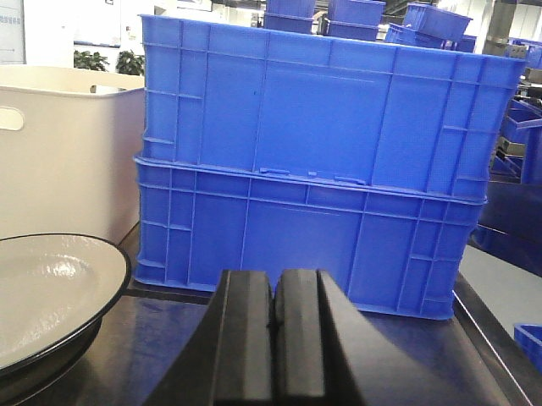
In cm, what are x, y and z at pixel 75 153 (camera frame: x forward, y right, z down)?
(50.2, -23.1, -4.3)

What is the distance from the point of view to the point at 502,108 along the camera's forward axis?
18.55 inches

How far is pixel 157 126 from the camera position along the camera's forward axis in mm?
498

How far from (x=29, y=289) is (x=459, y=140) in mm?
480

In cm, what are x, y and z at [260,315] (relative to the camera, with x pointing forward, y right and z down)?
(9.1, -0.2, 2.8)

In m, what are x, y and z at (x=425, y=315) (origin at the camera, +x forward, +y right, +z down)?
(0.543, 0.200, 0.162)

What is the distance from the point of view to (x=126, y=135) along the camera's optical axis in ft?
1.892

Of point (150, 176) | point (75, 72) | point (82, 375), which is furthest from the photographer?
point (75, 72)

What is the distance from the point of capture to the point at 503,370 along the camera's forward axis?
1.494ft

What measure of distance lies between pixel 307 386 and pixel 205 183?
44.8 centimetres

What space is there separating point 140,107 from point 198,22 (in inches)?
7.81

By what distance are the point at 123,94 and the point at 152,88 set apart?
0.075 m

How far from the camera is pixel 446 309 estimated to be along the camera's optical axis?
541mm

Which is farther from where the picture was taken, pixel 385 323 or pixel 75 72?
pixel 75 72

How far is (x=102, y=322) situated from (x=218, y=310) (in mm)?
433

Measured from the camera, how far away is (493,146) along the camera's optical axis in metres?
0.479

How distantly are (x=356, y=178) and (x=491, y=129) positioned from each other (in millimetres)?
159

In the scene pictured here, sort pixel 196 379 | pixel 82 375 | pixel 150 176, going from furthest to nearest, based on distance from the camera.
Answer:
pixel 150 176
pixel 82 375
pixel 196 379

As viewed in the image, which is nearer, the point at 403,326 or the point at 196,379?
the point at 196,379

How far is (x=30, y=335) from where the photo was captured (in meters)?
0.344

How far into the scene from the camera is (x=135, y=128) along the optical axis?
0.597 m

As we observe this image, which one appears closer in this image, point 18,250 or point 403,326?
point 18,250

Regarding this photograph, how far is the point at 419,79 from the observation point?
46.4 cm
